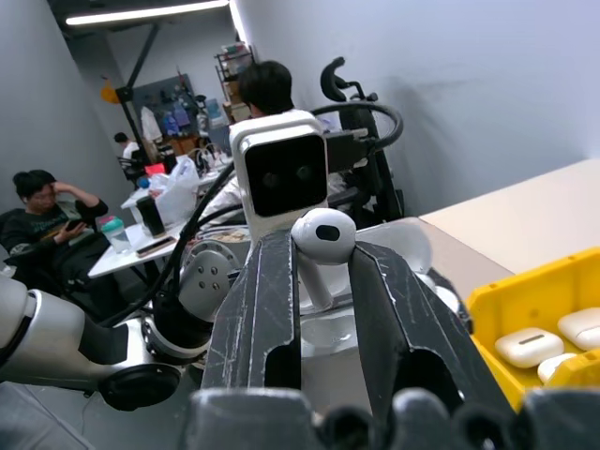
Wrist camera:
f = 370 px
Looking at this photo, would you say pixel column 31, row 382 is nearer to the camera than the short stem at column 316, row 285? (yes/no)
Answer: No
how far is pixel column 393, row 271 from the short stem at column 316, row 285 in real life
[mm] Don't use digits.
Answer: Sixty-seven millimetres
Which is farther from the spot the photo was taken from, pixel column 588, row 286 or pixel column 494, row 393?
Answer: Pixel column 588, row 286
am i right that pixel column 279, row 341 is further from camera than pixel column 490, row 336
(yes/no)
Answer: No
